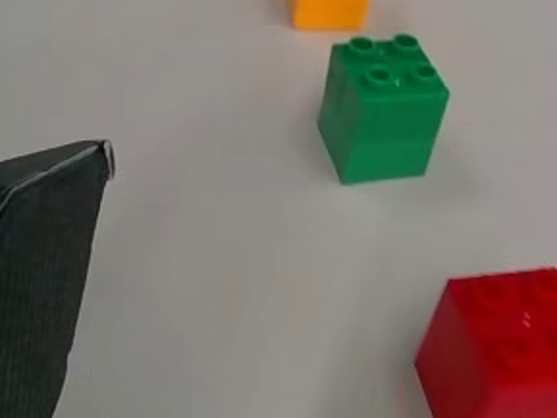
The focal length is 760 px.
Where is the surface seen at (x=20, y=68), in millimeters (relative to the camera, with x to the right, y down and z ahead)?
(-92, -51, 276)

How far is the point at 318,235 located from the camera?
0.237 m

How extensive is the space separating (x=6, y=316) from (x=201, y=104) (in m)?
0.205

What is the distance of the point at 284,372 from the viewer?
0.204m

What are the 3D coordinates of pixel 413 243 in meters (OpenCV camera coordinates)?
(0.043, 0.010, 0.239)

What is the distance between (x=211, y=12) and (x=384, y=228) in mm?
127

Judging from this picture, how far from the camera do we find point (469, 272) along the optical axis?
0.233 m

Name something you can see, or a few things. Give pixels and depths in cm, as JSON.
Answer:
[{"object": "red cube", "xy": [509, 363], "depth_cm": 16.5}, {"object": "green cube", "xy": [382, 103], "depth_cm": 22.8}]

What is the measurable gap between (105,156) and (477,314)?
0.104 metres

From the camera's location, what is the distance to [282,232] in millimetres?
237

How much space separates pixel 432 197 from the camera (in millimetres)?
254

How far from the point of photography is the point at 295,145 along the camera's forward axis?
0.866 feet

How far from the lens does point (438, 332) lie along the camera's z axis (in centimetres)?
18.8

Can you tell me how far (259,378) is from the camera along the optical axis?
0.661 feet
